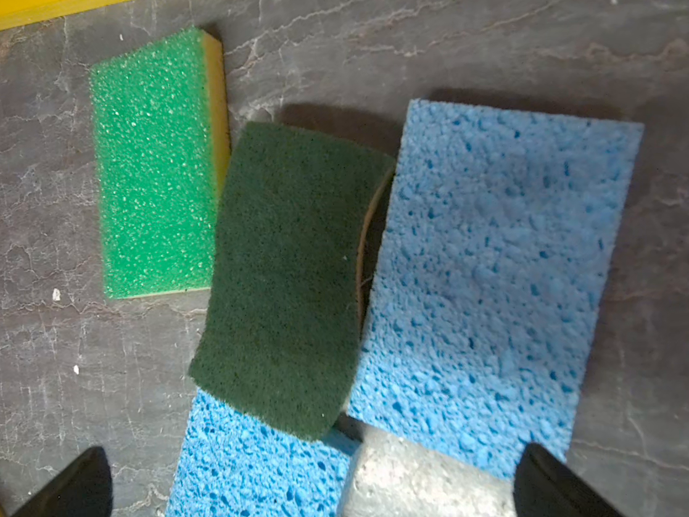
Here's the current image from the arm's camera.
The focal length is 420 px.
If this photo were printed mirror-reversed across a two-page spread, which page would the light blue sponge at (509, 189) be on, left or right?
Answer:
left
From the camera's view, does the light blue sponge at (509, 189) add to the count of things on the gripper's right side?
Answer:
yes
